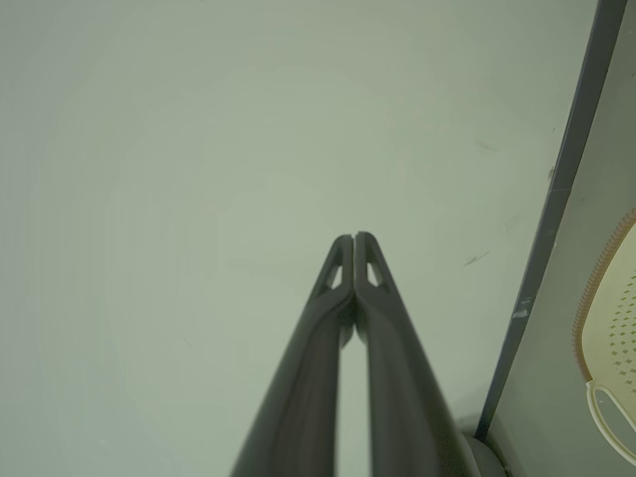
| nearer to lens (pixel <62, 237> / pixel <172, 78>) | pixel <172, 78> |
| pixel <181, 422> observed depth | 83cm |
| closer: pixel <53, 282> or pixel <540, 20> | pixel <540, 20> |
